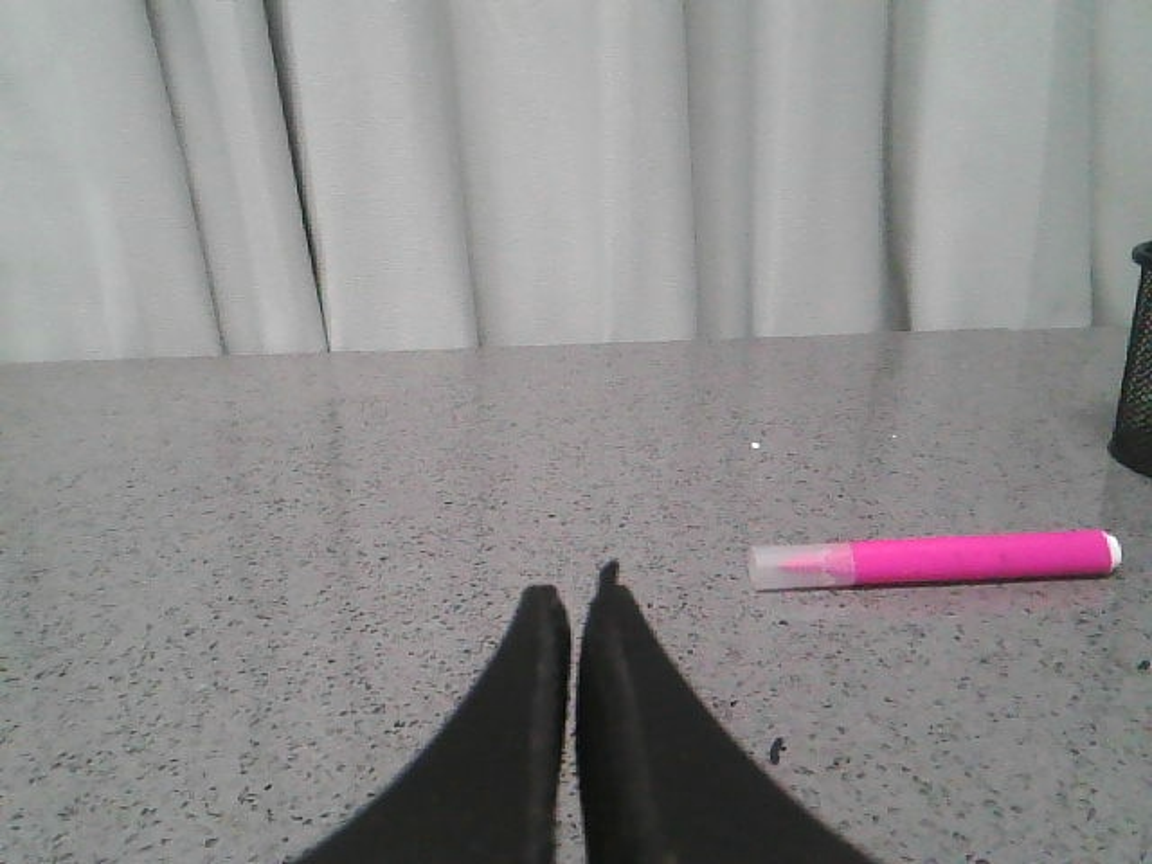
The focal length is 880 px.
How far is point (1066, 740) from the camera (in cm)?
24.4
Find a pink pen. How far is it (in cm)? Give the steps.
Pixel: (1046, 553)
Edge pixels: (933, 536), (936, 581)
Size in pixels = √((936 − 933)² + (581 − 536)²) = 45 px
Real size ≈ 1.6 cm
Depth = focal length × real size / size in pixels = 880 × 1.6 / 45 = 31.3 cm
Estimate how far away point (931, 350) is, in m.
0.595
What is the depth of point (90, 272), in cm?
60.3
